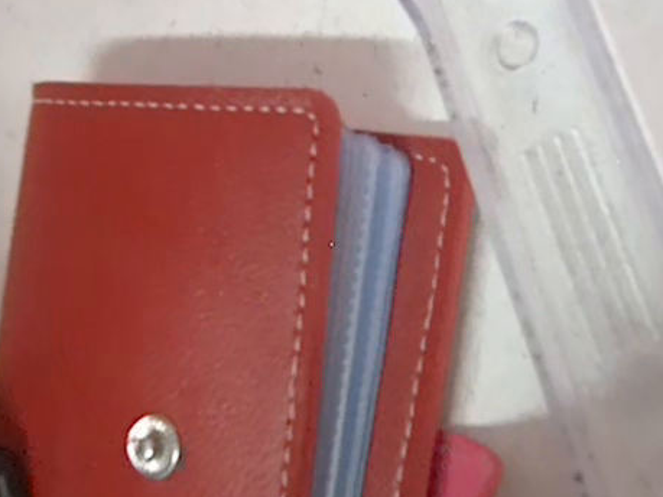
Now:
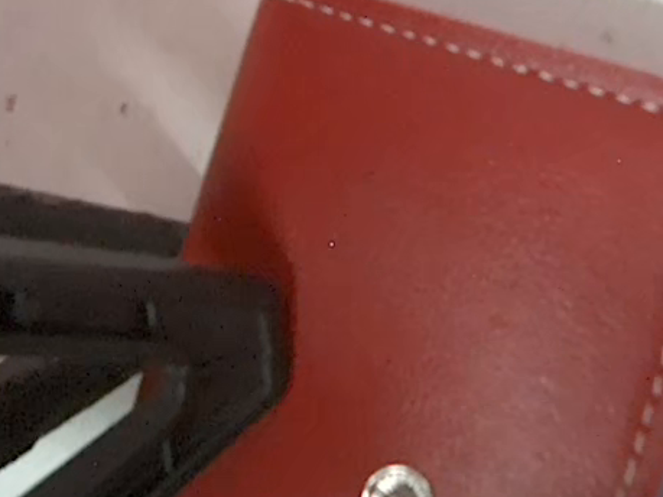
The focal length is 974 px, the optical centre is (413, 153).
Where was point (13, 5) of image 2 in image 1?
out of view
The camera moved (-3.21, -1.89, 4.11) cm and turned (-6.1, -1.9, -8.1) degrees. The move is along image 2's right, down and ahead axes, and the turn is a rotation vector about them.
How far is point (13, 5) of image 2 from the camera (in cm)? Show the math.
In image 1: out of view, so can't triangulate
Depth by eye: about 17.0 cm
